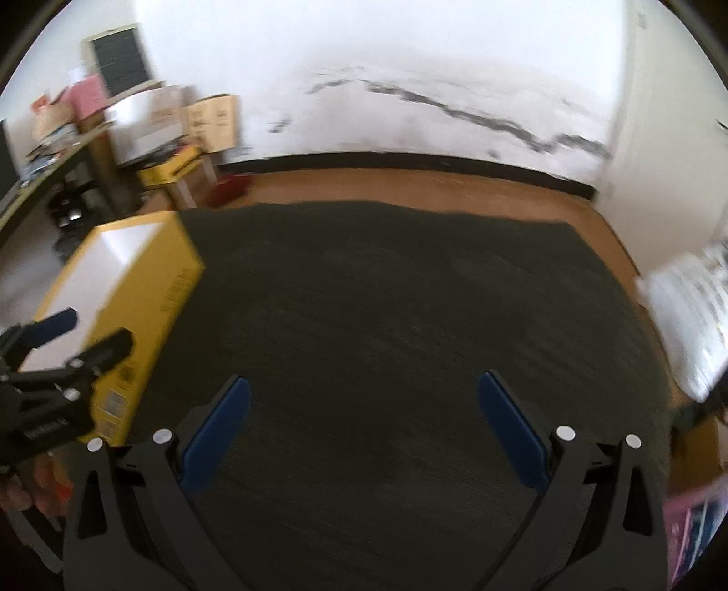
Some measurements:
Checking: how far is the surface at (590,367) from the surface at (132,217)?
The distance is about 26 inches.

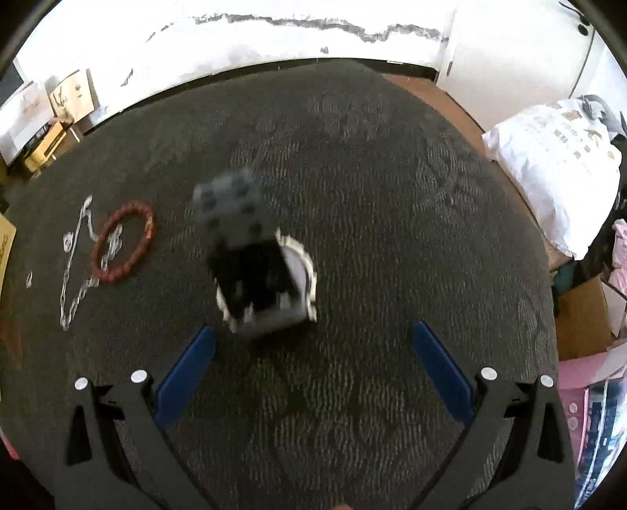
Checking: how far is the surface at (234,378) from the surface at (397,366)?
The distance is about 3 inches.

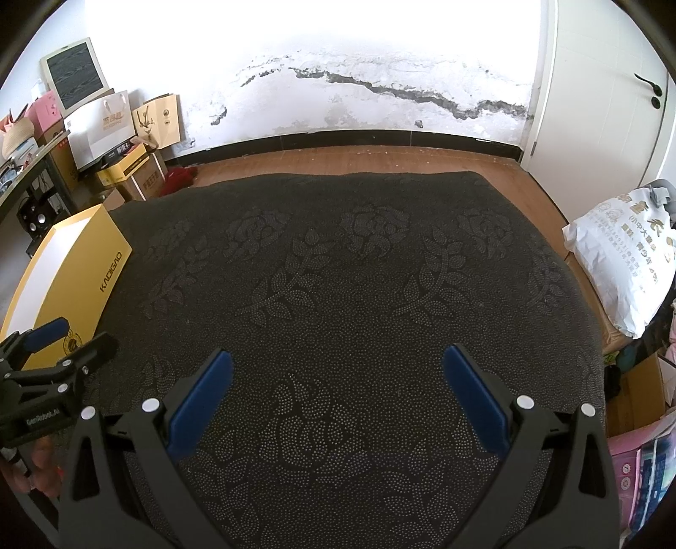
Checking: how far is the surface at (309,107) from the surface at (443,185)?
The distance is about 49 inches.

